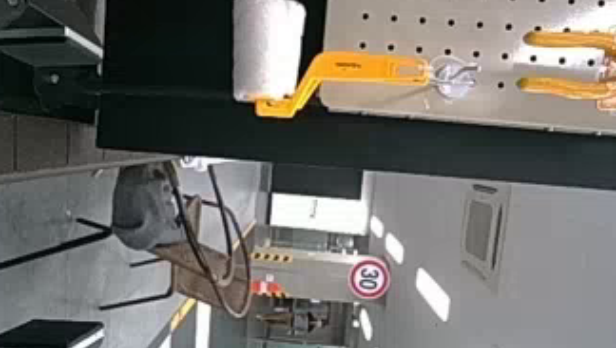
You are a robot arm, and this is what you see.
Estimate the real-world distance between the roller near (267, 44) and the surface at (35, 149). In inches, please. About 10.1 in
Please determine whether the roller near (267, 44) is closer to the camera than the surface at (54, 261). Yep
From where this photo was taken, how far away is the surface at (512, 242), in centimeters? About 245.3 cm
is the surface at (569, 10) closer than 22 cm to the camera Nope
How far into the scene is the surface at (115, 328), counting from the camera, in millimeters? About 2186 mm
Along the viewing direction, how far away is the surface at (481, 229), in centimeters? About 283.5 cm
